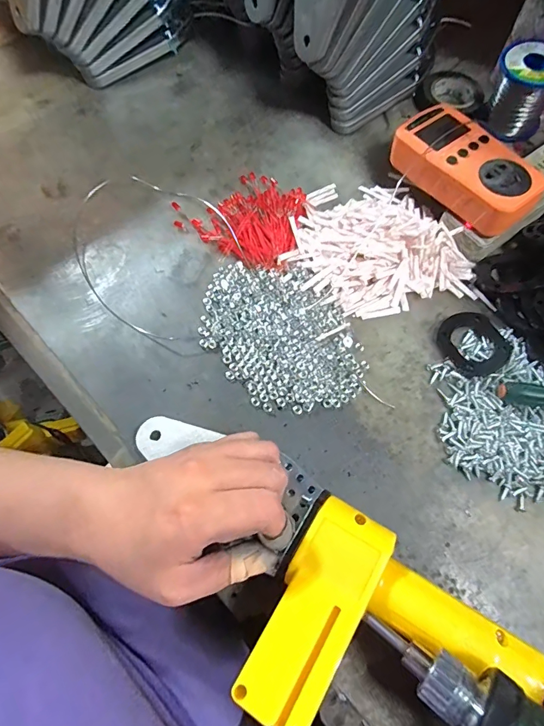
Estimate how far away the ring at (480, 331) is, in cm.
33.4
